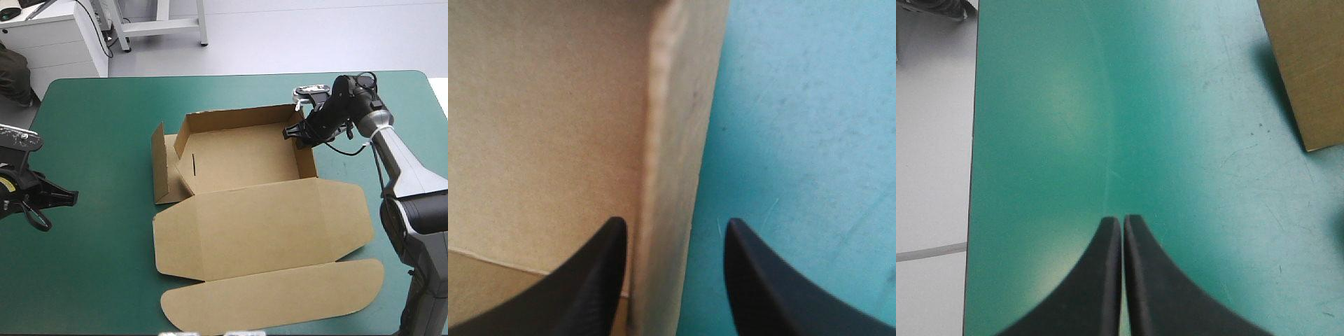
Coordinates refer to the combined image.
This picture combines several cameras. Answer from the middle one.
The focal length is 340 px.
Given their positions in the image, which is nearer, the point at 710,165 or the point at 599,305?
the point at 599,305

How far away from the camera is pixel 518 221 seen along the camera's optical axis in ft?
0.721

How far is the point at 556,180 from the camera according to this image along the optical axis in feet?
0.692

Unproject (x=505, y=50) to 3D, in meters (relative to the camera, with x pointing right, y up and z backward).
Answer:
(-0.099, 0.061, -0.208)

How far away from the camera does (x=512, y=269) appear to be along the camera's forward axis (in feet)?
0.726

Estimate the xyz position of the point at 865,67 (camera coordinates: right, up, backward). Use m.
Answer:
(0.100, 0.044, -0.180)

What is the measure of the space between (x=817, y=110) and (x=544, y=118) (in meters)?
0.155

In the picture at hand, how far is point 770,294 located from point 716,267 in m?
0.133

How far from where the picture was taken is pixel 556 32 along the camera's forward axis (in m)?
0.201

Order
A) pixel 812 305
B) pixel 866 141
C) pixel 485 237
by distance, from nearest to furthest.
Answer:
pixel 812 305 → pixel 866 141 → pixel 485 237

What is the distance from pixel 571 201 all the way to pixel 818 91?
15.5 cm

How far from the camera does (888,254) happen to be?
18.6cm

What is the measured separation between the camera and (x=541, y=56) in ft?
0.669

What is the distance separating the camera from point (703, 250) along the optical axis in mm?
204

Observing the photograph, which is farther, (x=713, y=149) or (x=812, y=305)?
(x=713, y=149)

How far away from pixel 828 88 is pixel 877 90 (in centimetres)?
2.4

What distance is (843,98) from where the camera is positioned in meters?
0.183
